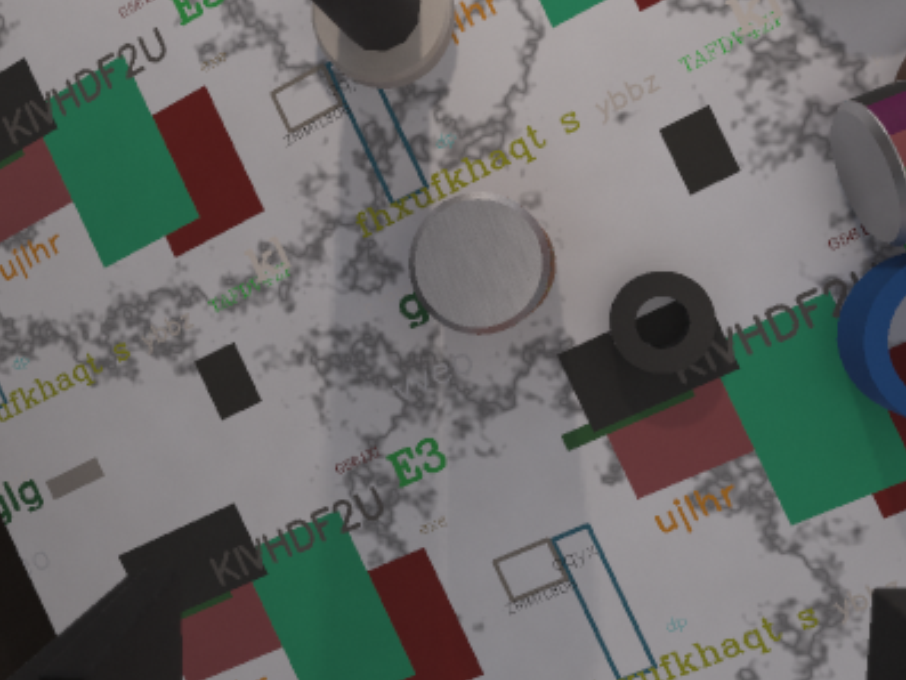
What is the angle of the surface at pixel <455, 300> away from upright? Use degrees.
~90°
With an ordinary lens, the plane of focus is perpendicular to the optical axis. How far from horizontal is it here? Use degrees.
~10°
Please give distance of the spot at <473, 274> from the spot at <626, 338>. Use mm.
~129 millimetres
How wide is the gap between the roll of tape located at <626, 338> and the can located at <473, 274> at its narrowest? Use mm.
~39 millimetres
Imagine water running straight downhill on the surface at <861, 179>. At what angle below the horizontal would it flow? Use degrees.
~90°
